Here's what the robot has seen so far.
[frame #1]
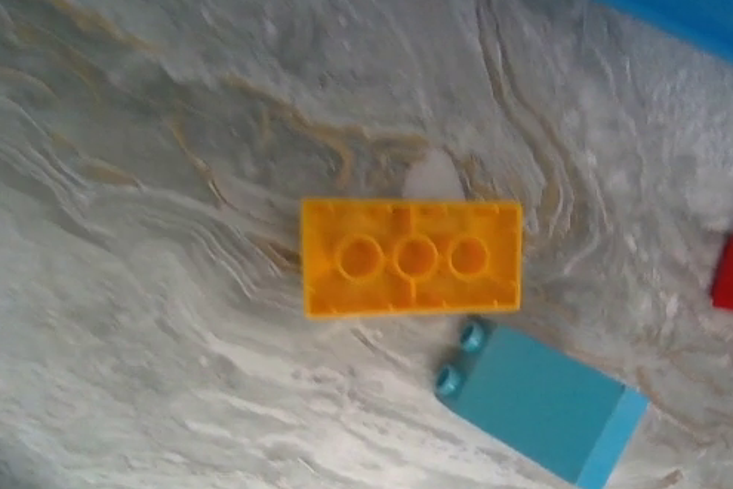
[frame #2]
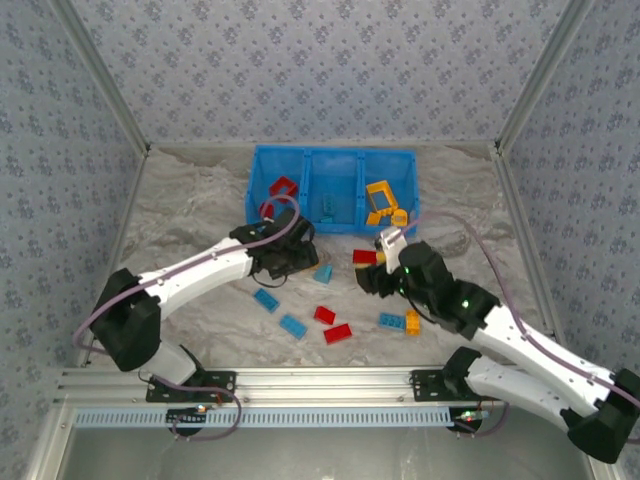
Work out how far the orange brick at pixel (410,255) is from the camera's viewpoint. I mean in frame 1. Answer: ~6.5 inches.
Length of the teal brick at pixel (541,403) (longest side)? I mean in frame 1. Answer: ~2.4 inches.
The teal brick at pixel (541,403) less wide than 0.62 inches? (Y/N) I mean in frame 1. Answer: N.
